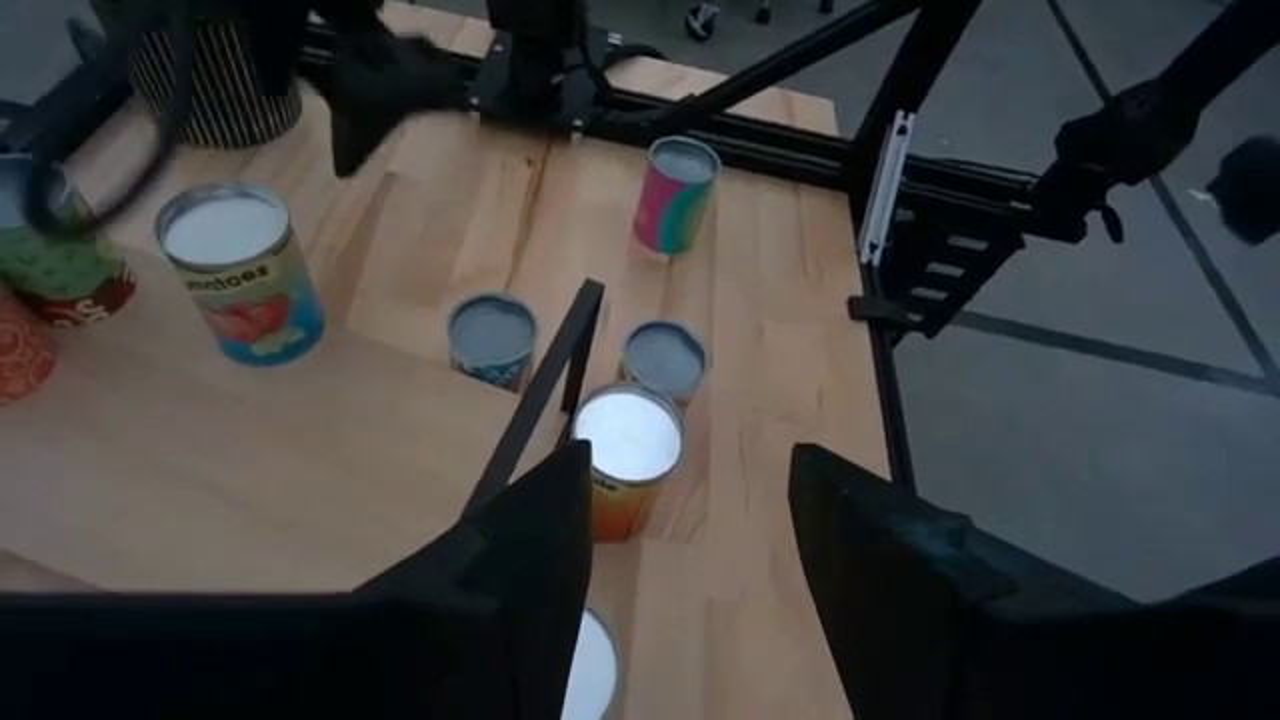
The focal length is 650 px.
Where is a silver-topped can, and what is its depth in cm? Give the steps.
Pixel: (491, 319)
Edges: (448, 332), (533, 346)
Apparent size = sqrt((533 - 448)^2 + (346 - 332)^2) = 86 px
Actual size: about 6.0 cm
Depth = focal length * actual size / apparent size = 650 * 6.0 / 86 = 45.3 cm
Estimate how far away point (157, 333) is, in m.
0.42
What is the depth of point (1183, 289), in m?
2.25
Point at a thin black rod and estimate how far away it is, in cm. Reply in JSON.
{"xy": [767, 69], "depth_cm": 63.3}
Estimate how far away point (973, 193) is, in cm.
76.3
